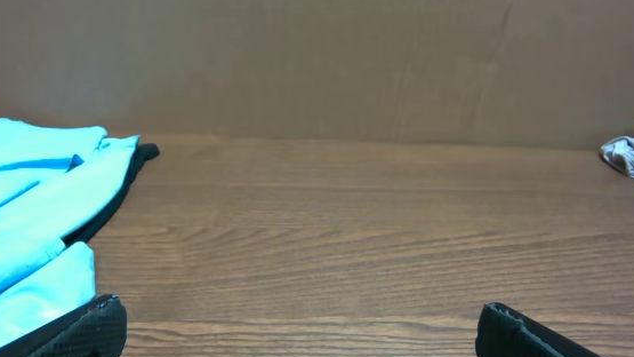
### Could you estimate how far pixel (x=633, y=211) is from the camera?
20.5 in

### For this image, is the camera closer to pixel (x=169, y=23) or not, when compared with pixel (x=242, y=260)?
No

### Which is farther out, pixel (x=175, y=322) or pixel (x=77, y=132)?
Pixel (x=77, y=132)

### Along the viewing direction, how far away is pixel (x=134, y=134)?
22.8 in

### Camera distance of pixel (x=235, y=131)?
23.9 in

